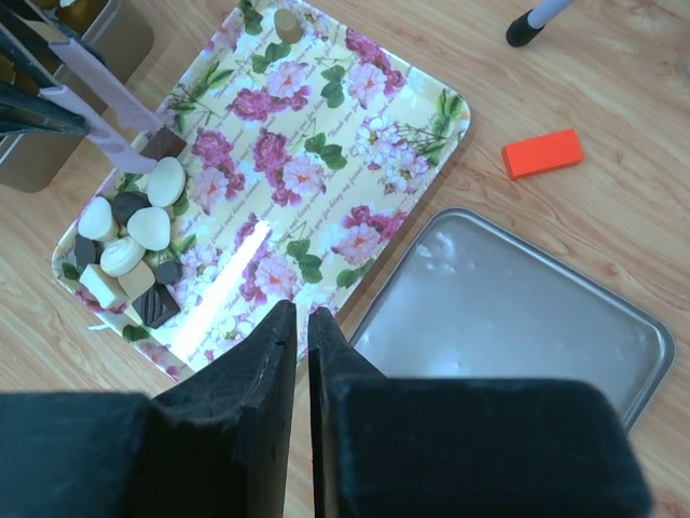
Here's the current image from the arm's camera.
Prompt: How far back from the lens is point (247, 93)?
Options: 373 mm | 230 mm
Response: 373 mm

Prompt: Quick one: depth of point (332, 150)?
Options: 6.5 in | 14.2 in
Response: 14.2 in

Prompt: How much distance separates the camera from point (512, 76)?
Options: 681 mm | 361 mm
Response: 361 mm

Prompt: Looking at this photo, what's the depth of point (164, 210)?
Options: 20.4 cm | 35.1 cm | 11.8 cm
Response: 35.1 cm

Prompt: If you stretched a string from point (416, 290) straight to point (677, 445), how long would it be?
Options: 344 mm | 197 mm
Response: 197 mm

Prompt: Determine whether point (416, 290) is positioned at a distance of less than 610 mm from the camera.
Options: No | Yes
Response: Yes

